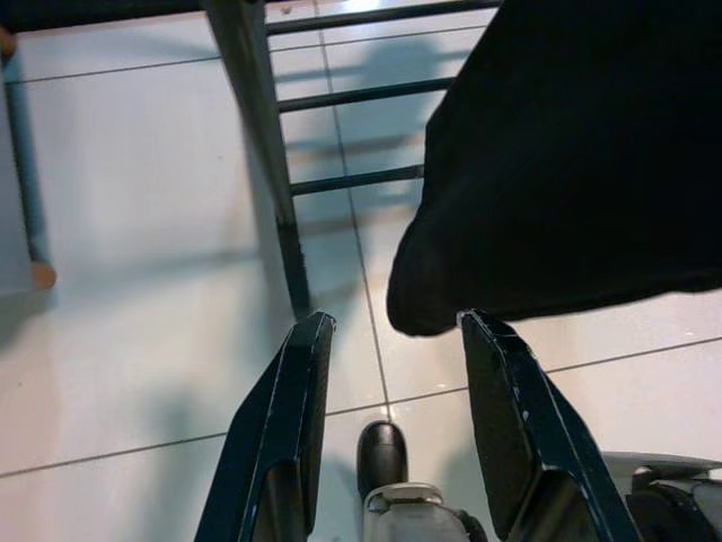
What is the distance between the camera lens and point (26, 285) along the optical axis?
576mm

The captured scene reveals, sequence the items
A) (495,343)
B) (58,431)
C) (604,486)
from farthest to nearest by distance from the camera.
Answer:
(58,431) → (495,343) → (604,486)

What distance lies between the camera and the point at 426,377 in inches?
24.90

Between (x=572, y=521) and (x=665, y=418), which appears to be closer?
(x=572, y=521)

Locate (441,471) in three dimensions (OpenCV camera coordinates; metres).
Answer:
(0.100, 0.268, 0.609)

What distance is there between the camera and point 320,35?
2.349 ft

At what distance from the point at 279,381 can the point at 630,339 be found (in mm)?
709

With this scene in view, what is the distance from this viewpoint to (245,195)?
0.661m

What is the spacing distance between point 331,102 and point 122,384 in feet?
1.635

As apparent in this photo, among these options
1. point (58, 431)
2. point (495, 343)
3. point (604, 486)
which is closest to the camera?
point (604, 486)

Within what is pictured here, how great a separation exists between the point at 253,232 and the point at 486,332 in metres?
0.590

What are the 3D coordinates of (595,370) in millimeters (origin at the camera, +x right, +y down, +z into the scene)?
(324, 144, 650)

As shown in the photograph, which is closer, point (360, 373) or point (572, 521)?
point (572, 521)

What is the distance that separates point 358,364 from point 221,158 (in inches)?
13.91

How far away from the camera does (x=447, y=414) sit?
0.624 metres

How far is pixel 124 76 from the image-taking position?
687 mm

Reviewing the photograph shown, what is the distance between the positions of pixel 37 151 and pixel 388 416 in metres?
0.618

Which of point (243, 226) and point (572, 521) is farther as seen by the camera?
point (243, 226)

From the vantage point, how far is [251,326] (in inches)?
24.79

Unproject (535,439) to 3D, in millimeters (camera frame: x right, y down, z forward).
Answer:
(26, 26, 71)

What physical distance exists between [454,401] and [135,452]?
425 mm

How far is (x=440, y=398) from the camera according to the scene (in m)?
0.629

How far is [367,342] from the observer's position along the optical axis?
0.637 metres
